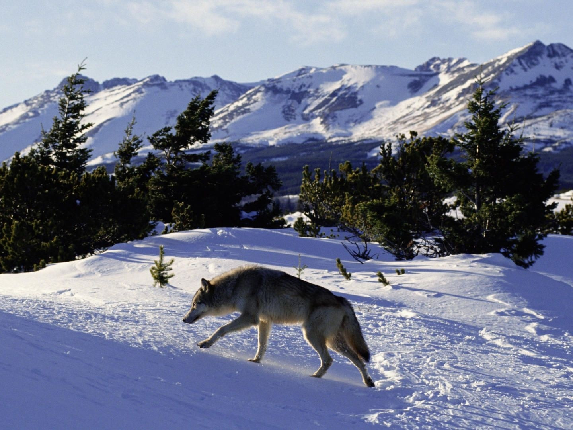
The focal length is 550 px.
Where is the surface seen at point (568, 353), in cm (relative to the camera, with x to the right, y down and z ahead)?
(383, 189, 766)

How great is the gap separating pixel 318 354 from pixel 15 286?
26.4 feet

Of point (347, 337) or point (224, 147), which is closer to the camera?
point (347, 337)

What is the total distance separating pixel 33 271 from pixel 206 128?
63.5ft

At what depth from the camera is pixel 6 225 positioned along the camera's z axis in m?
19.0

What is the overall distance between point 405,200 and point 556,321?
9946 millimetres

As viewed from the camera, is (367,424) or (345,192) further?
(345,192)

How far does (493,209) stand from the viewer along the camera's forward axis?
48.9ft

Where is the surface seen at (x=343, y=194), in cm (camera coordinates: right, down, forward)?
(267, -94, 2590)

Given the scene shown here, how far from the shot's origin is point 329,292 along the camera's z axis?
591 centimetres

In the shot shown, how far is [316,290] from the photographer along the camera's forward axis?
5904 mm

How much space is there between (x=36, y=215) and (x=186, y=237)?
6154mm

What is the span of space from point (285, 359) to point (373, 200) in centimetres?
1105

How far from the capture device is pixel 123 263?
1443 cm

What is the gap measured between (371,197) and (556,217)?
17227 millimetres

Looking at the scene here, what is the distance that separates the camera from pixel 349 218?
73.7 feet

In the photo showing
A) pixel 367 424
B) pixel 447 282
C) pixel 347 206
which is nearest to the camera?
pixel 367 424

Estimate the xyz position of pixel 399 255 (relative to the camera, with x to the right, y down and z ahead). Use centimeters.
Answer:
(351, 127, 1731)

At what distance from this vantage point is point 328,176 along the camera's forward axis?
89.6ft

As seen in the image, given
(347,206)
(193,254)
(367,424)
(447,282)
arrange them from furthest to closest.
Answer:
(347,206) > (193,254) > (447,282) > (367,424)

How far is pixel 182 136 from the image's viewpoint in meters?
32.4

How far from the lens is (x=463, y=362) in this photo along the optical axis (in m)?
6.79
